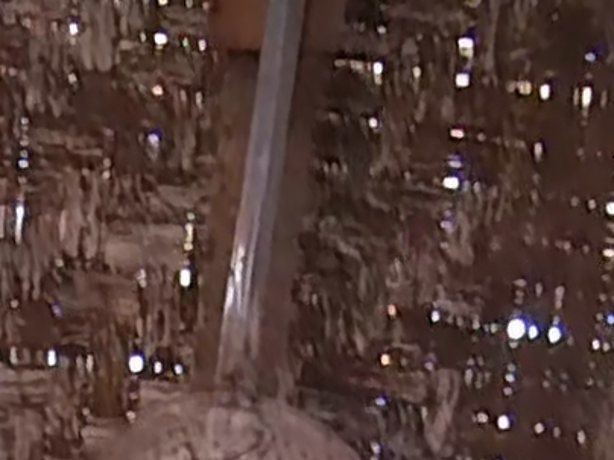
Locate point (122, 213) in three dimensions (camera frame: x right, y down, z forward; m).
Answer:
(-0.137, -0.012, 0.809)

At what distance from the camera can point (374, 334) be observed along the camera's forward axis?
0.83 meters

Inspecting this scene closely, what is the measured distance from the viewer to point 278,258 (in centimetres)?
82.2

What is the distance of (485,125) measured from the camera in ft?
2.66

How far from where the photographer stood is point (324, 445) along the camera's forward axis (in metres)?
0.63

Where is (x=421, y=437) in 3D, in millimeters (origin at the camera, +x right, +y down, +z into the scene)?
(88, 160, 836)

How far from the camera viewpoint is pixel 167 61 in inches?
31.63

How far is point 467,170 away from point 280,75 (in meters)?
0.22

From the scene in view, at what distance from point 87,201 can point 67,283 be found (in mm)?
64

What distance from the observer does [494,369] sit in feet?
2.73

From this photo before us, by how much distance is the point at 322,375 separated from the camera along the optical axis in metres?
0.83

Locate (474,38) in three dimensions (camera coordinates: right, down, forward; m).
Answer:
(0.121, -0.137, 0.812)

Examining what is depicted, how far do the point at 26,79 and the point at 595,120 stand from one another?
1.357 ft

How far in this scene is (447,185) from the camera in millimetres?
815

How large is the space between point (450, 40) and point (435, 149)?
79mm

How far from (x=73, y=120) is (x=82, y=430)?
0.24 m

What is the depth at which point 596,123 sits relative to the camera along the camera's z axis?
812 mm

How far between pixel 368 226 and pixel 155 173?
16.2cm
